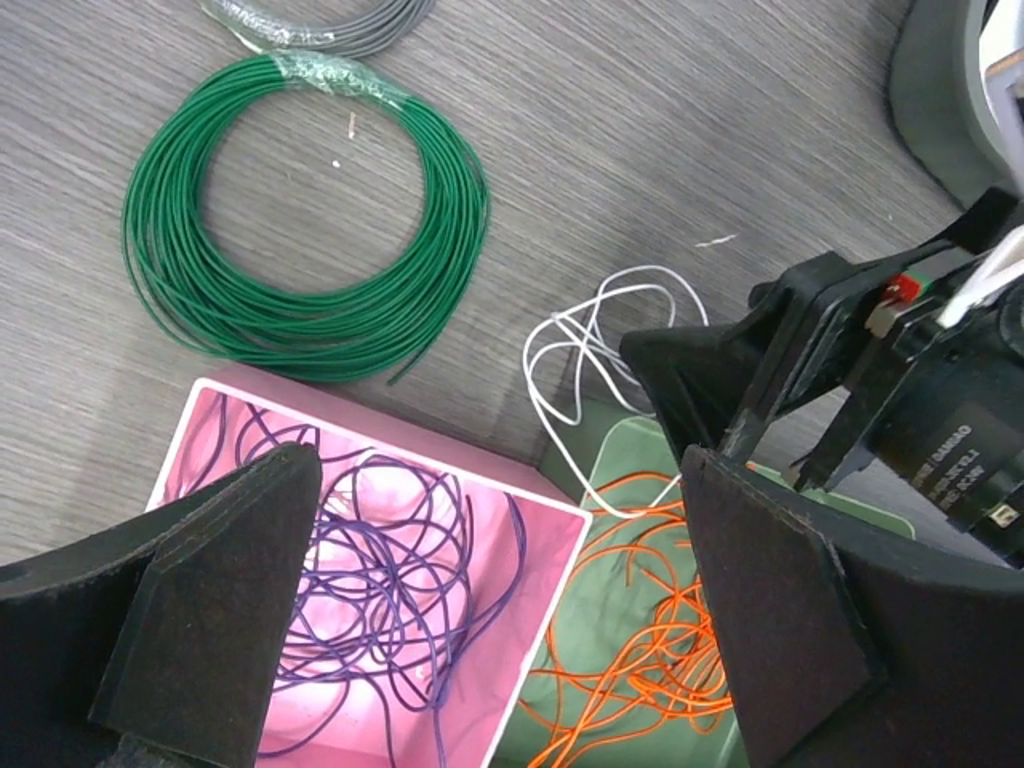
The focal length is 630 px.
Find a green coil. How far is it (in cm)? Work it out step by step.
Position in the image: (346, 335)
Opposite edges: (137, 167), (475, 263)
Size in the image = sqrt((475 - 137)^2 + (263 - 167)^2) = 351 px
Actual size: about 13.7 cm
Depth = focal length * actual size / size in the image = 630 * 13.7 / 351 = 24.6 cm
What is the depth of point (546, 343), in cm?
30.4
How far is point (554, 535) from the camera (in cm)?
25.7
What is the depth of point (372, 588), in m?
0.284
